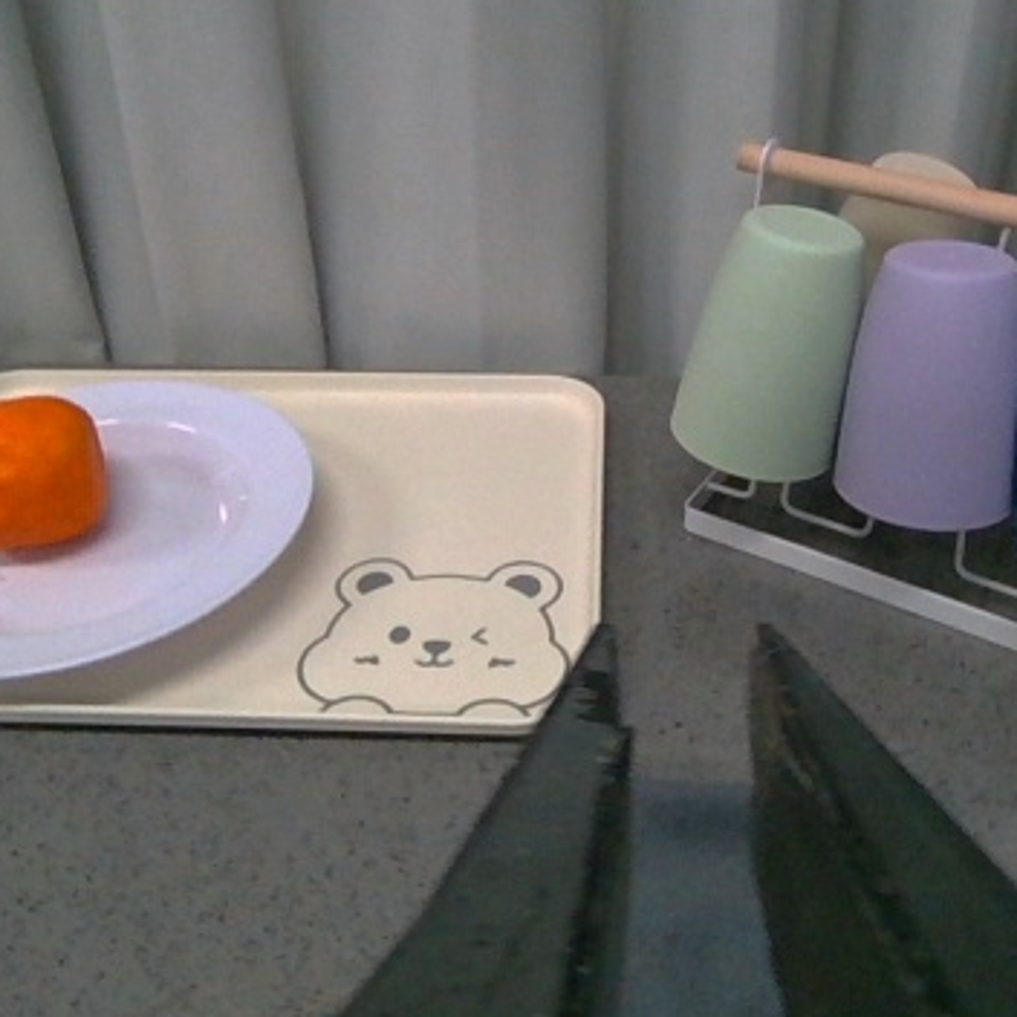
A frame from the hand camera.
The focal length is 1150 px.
Operator: If one arm comes in from the left edge of the photo and another from the right, which arm is farther from the green mug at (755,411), left or right? Format: JSON
Robot: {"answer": "left"}
Operator: Would a block dropped immediately to the image-left of the green mug crowd the space between the green mug and the orange at (18,466)? Format: JSON
Robot: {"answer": "yes"}
